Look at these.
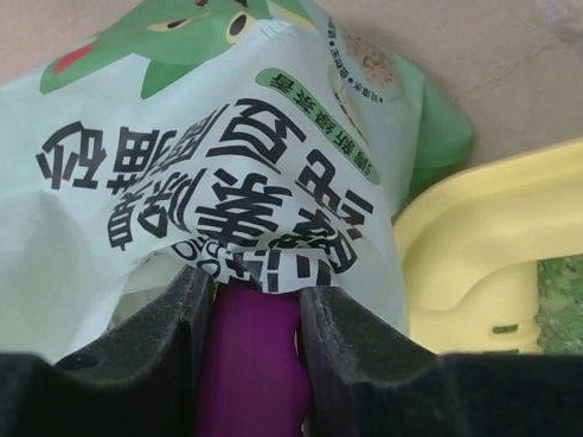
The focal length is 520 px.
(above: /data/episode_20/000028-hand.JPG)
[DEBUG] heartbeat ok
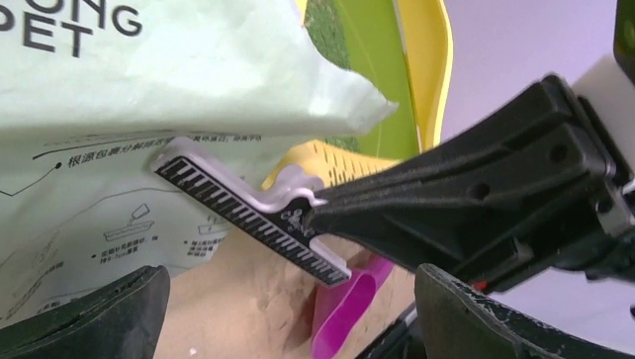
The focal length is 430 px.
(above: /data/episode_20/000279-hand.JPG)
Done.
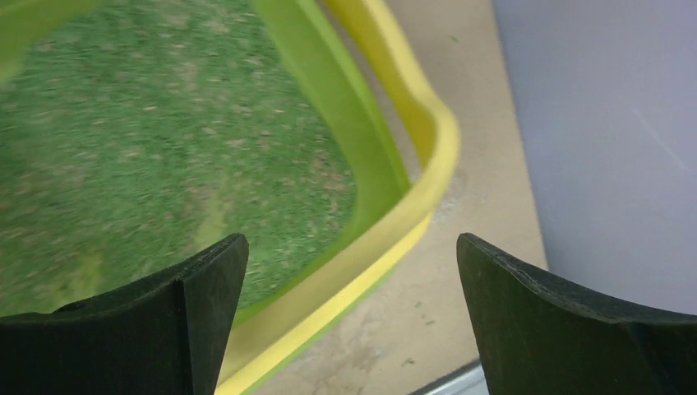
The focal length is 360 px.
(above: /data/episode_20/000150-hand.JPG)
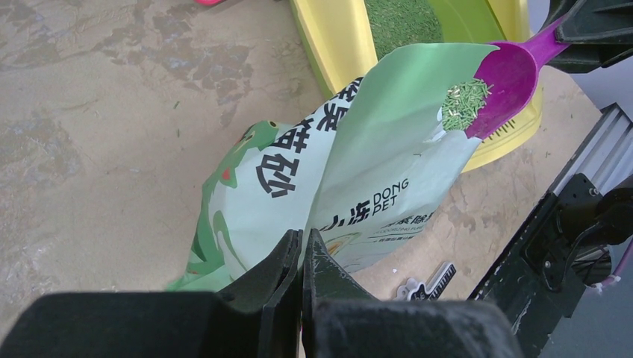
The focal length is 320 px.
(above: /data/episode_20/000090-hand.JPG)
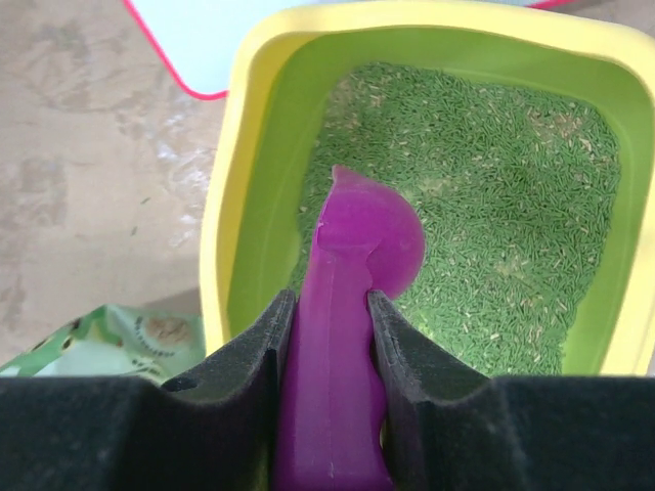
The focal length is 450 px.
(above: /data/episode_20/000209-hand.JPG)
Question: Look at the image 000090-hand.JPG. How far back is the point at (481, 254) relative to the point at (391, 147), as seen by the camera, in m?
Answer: 0.265

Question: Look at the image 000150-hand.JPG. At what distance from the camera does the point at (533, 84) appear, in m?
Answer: 0.333

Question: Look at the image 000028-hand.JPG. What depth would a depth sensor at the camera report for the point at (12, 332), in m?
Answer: 0.172

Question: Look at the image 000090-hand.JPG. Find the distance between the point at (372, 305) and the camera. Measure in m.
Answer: 0.033

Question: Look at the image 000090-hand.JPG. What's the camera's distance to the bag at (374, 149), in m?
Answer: 0.166

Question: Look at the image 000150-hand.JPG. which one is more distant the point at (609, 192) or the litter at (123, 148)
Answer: point at (609, 192)

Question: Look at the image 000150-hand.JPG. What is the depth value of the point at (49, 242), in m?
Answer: 0.258

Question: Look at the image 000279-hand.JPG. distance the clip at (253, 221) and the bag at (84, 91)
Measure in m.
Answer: 0.124

